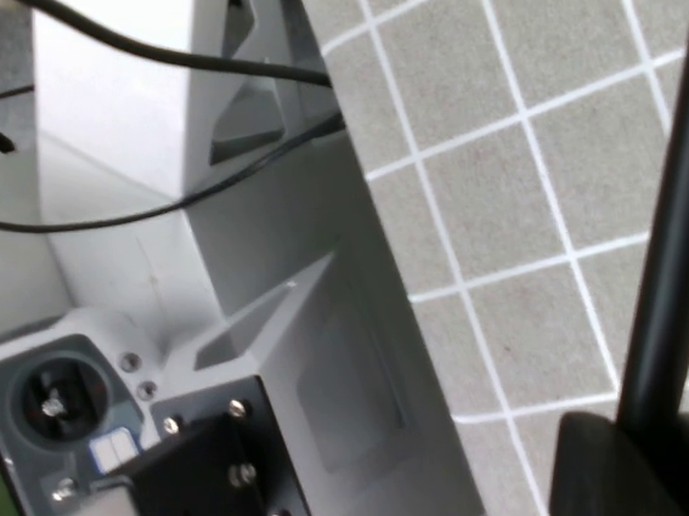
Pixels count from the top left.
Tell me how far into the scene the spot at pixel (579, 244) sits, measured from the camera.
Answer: Around 18.0 centimeters
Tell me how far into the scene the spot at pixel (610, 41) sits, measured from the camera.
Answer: Around 17.1 centimeters
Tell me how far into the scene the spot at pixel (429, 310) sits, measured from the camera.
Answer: Around 19.7 centimeters
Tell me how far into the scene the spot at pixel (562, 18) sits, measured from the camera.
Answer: Around 17.5 centimeters
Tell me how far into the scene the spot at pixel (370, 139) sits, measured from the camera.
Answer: Around 20.0 centimeters
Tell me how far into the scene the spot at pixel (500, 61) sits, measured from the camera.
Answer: Around 18.3 centimeters
